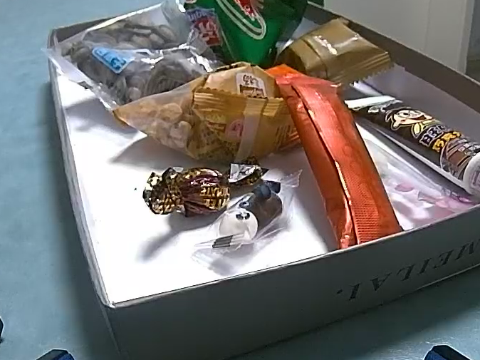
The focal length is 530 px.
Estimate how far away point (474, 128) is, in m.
0.236
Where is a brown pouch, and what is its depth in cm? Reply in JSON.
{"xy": [335, 53], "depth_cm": 29.2}
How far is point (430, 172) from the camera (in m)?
0.235
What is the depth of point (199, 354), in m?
0.156
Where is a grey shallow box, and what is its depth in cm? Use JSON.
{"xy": [313, 310], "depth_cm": 16.3}
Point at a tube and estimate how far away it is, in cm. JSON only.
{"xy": [449, 153], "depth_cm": 22.3}
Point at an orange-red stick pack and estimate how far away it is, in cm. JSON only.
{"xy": [342, 167], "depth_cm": 20.3}
